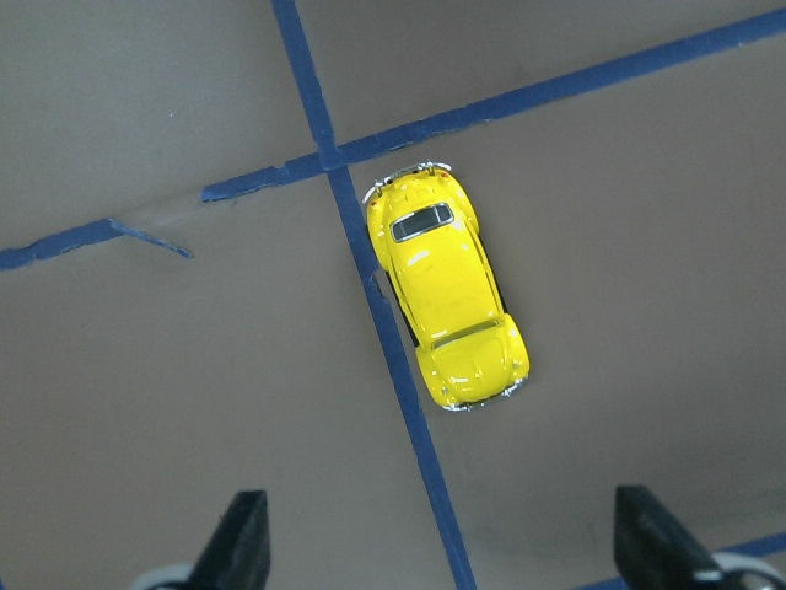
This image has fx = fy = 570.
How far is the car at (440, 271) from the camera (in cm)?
26.0
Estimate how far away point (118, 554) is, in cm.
29.6
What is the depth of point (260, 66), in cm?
25.8
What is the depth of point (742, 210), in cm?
26.3
